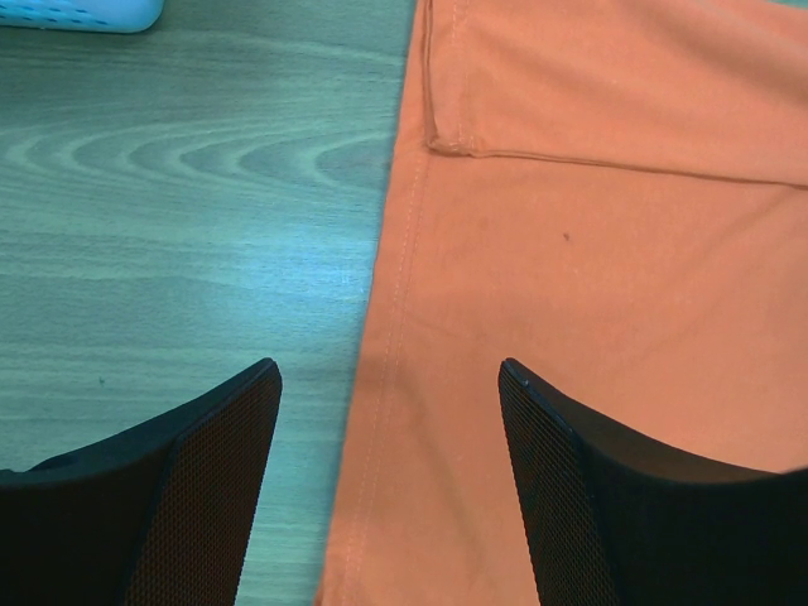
finger-to-orange cloth at <596, 213> gap:
146 mm
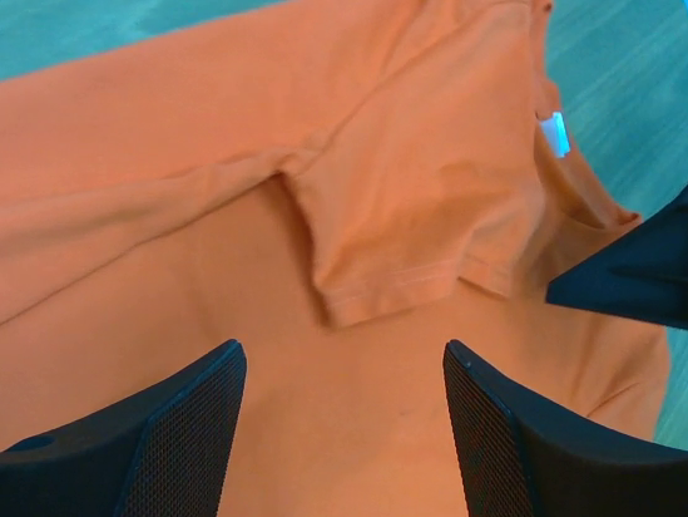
finger-to-orange cloth at <281, 176> gap:
121 mm
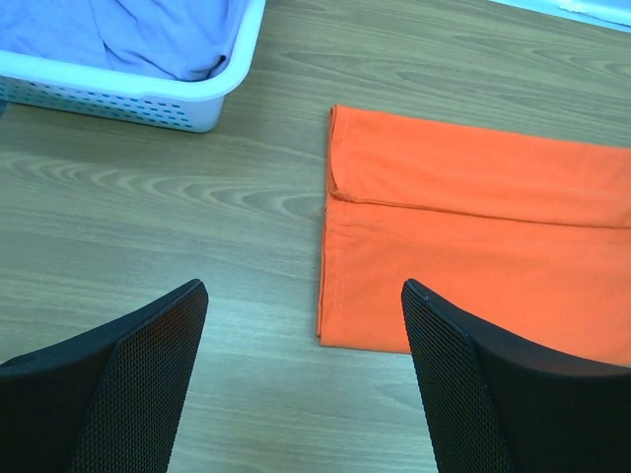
finger-to-orange cloth at <509, 222> gap:
294 mm
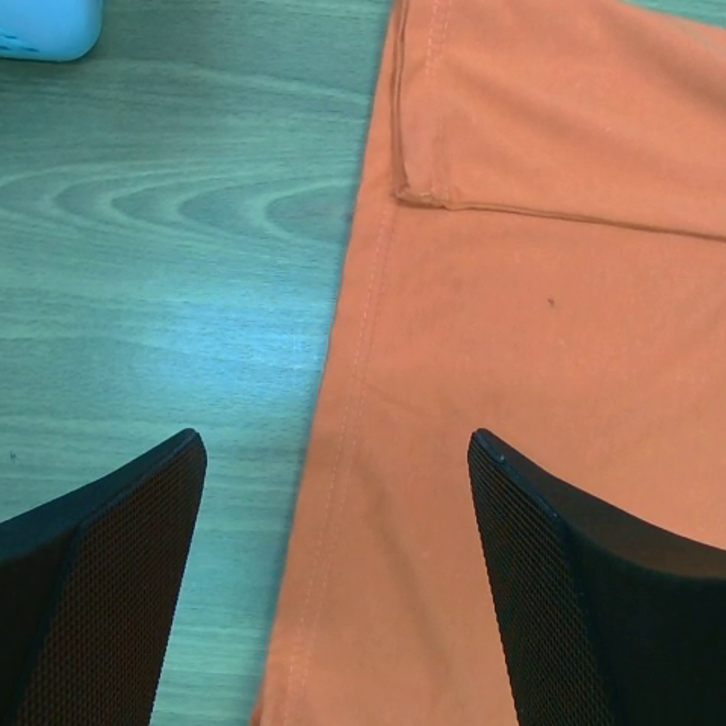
finger-to-basket at <6, 29> gap:
185 mm
